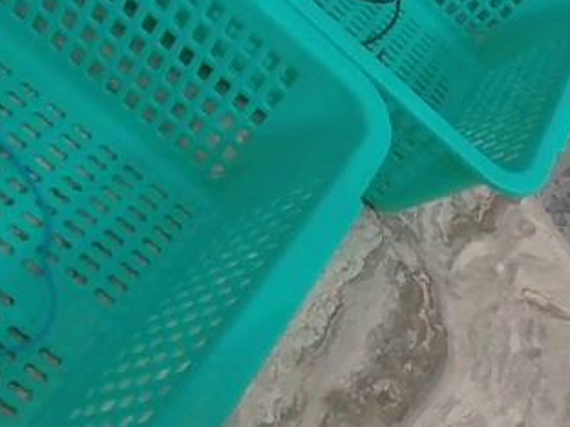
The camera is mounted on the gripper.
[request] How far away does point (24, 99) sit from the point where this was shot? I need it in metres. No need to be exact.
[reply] ~0.37 m
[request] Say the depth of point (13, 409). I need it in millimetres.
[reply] ~299 mm
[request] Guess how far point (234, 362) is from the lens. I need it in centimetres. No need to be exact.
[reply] ~23 cm
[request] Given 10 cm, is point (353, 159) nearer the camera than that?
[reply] no
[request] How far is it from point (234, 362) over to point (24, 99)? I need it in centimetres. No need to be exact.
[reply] ~20 cm
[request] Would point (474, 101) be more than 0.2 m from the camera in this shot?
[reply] yes
